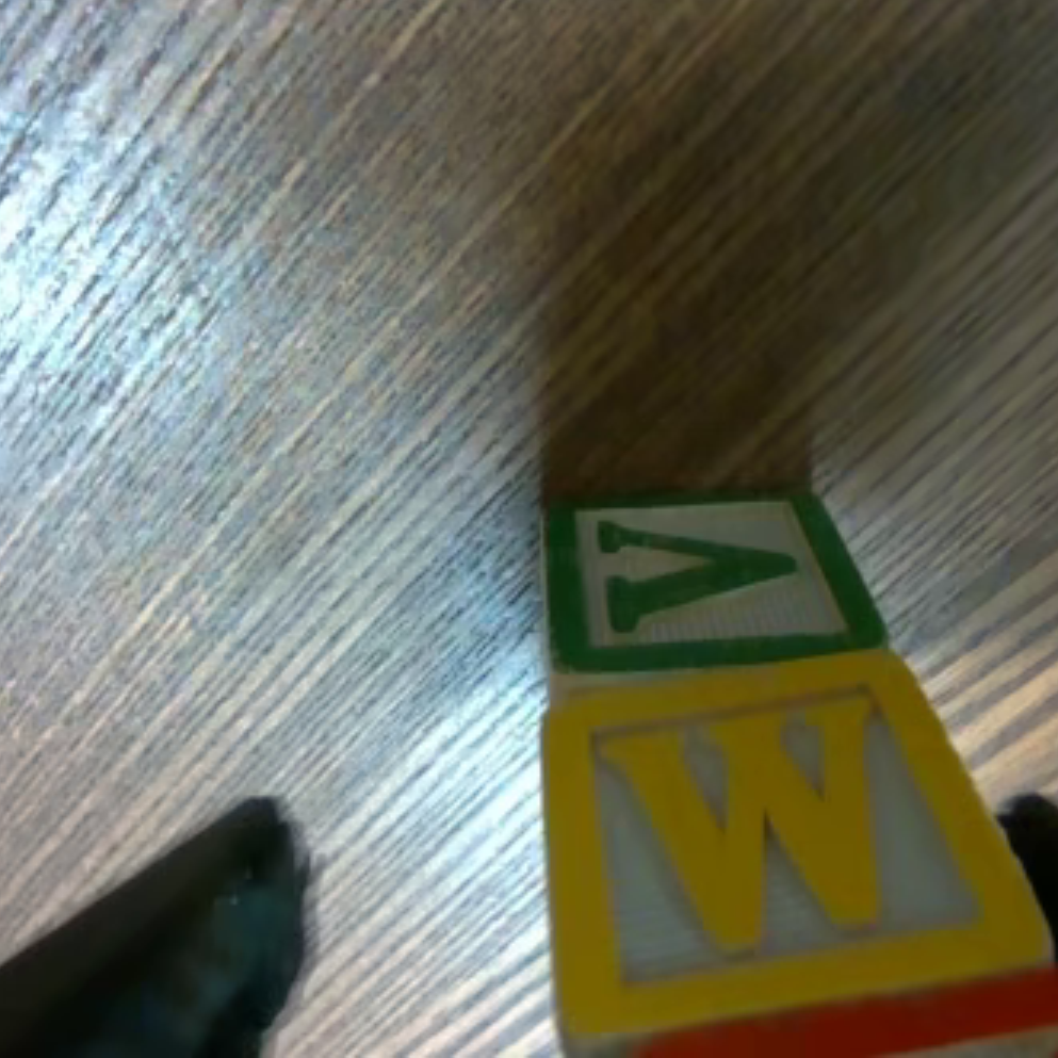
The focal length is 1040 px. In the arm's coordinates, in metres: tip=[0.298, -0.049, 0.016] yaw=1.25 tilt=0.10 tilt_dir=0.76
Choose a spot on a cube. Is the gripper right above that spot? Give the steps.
Cube: at (784, 871)
Going straight down, the gripper lands at: (624, 648)
Error right in the image ≈ 0.007 m
Error up in the image ≈ 0.020 m (as if seen from straight overhead; perspective puts the point's pixel below the landing spot)
Image right, in the arm's axes = (cos(yaw), sin(yaw)) = (cos(1.25), sin(1.25)) = (0.315, 0.949)
Image up, in the arm's axes = (-sin(yaw), cos(yaw)) = (-0.949, 0.315)
Move = error right * image right + error up * image up = 0.007 * (0.315, 0.949) + 0.020 * (-0.949, 0.315) = (-0.017, 0.013) m
New position = tip + move = (0.298, -0.049) + (-0.017, 0.013) = (0.281, -0.036) m
Length of the move = sqrt((-0.017)^2 + 0.013^2) = 0.021 m
Lined up (within 0.02 m)? 0.021 >= 0.02, so no
